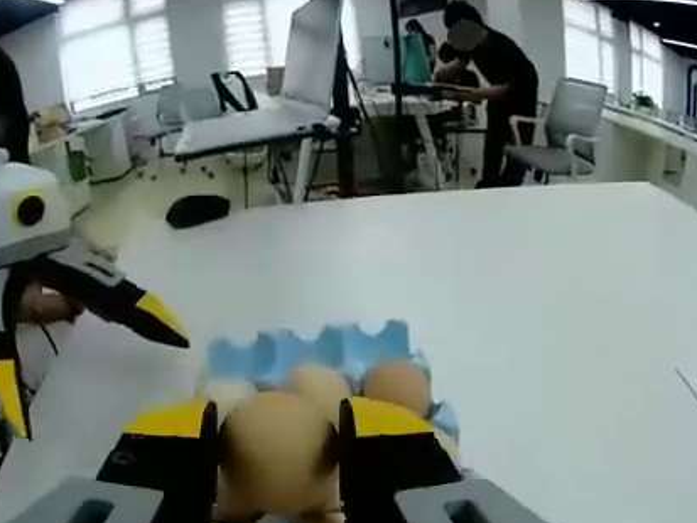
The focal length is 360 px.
Operator: i need the depth for the surface at x=105, y=73
Answer in meters.
Robot: Close to 3.14 m.
Operator: Checking: how far is the surface at x=156, y=292 from my camera right now (meters)?
Robot: Approximately 0.35 m.
Operator: Please determine how far apart the surface at x=518, y=422 and the surface at x=547, y=83 are. Answer in meters.
Robot: I'd say 4.36 m.
Operator: From the camera, how far is the surface at x=421, y=127 (meters)?
Robot: Estimated at 1.98 m.
